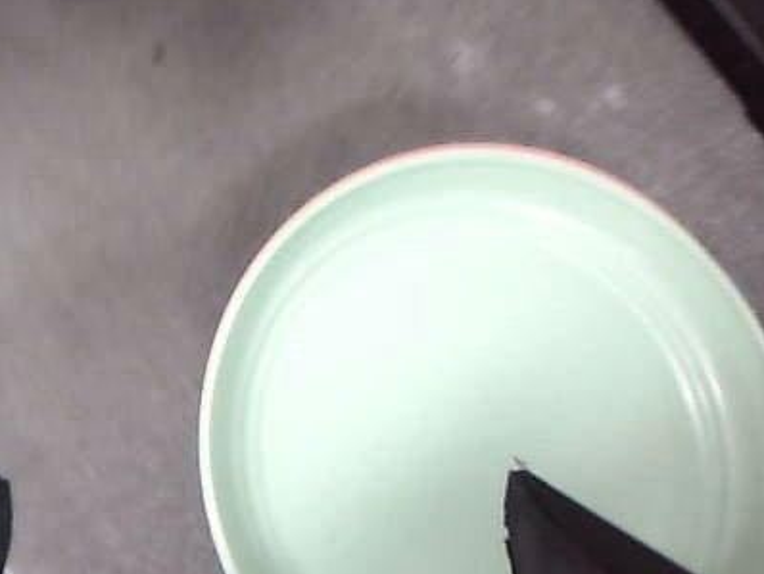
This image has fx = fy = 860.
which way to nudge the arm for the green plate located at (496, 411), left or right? Right.
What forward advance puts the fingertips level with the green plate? Around 0.174 meters.
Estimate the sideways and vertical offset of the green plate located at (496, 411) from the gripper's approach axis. Right: 0.085 meters / down: 0.081 meters.
